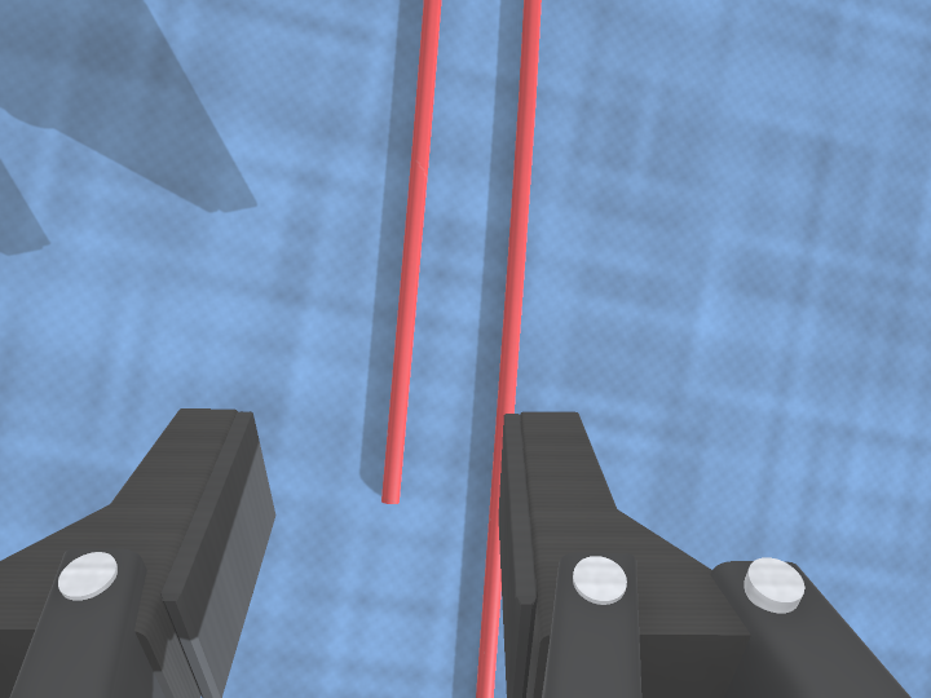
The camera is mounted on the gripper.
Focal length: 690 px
<question>Along the tool's pointing axis, how far past the tip is the spot at 900,287? Give it in millimetres.</question>
<answer>About 50 mm.</answer>
<question>If I'm looking through this camera, how far away is the spot at 490,516? Give it in millimetres.</question>
<answer>About 117 mm.</answer>
<question>gripper pushed 50 mm where it points... still short of the spot at 812,52? Answer yes or no.</question>
<answer>Yes.</answer>
